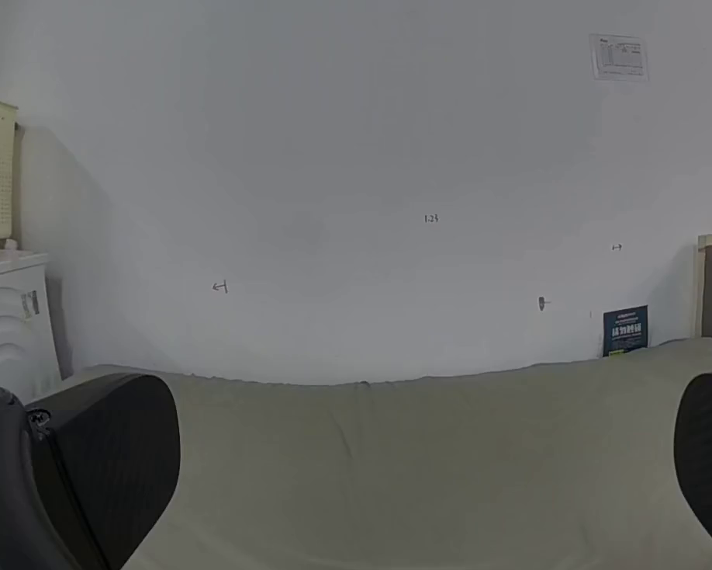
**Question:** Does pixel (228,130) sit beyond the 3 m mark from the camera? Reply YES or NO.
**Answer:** NO

